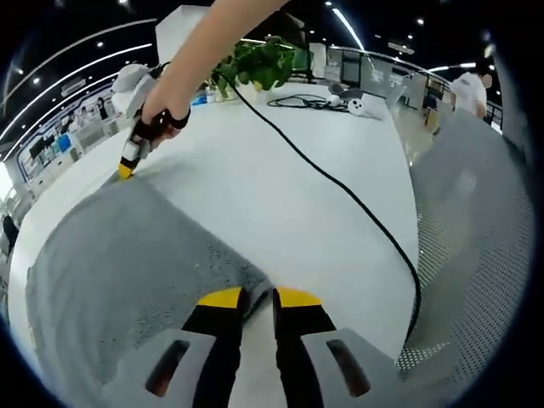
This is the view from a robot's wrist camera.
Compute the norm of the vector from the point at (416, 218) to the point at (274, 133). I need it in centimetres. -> approx 30.3cm
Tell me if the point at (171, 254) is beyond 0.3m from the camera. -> nope
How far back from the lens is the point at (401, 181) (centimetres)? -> Its depth is about 22.1cm.
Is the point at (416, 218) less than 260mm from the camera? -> yep
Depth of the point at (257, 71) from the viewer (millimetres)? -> About 531mm from the camera.
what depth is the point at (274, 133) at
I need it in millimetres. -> Estimated at 351mm.
